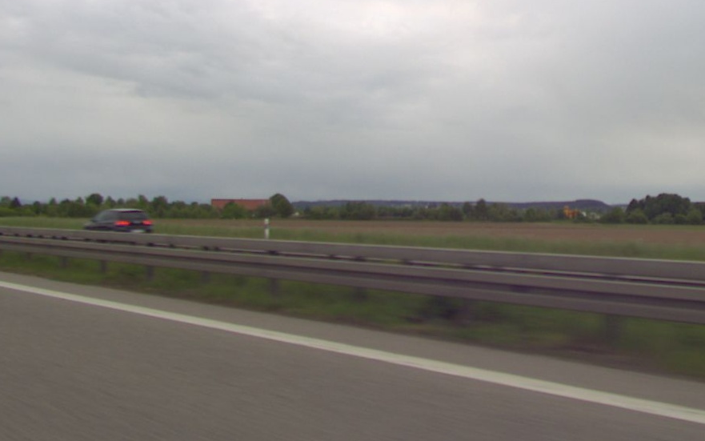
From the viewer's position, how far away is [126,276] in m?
16.9

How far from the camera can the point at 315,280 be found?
1089 cm

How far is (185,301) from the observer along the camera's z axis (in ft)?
42.3

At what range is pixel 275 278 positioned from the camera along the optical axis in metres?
11.6

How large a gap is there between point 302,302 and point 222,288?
4.98 ft

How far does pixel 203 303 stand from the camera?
12.4m

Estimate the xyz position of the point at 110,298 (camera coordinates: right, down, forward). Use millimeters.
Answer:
(-3752, 1182, 13664)

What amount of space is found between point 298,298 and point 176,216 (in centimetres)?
2355

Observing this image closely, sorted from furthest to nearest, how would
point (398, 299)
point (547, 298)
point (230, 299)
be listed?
1. point (230, 299)
2. point (398, 299)
3. point (547, 298)

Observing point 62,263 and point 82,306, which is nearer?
point 82,306

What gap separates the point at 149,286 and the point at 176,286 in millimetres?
429

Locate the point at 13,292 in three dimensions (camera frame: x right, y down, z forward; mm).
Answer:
(-5675, 1165, 15022)

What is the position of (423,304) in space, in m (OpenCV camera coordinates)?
(1.03, 1.15, 11.37)

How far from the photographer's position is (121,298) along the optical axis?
13.4 meters

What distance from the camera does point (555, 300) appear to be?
7.68 meters

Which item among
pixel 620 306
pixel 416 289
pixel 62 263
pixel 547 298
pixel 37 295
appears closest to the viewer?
pixel 620 306

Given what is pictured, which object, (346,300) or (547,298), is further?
(346,300)

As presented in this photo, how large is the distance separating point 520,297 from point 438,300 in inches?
82.0

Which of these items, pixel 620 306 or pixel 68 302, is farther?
pixel 68 302

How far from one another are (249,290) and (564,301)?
20.0 feet

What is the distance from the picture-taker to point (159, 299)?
43.6ft

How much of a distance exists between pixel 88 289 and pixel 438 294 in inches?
328

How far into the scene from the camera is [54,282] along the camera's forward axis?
53.9ft
